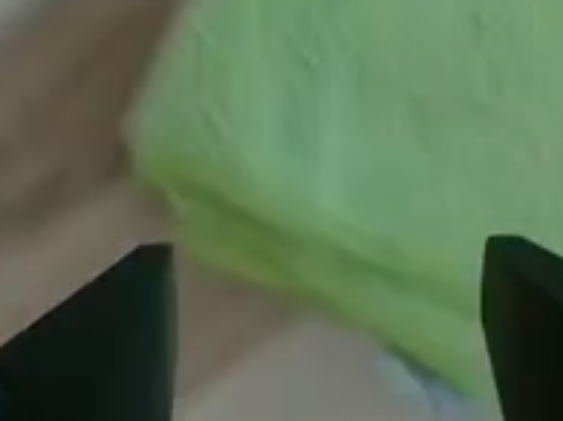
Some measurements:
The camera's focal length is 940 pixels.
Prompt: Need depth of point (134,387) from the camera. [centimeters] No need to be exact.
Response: About 8 cm.

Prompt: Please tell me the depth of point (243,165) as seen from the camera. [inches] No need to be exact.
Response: Looks like 6 in.

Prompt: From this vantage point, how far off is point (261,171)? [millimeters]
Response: 156 mm or so.

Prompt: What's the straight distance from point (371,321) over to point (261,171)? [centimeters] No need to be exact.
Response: About 4 cm.

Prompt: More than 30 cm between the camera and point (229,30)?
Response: no

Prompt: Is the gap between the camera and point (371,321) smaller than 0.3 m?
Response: yes

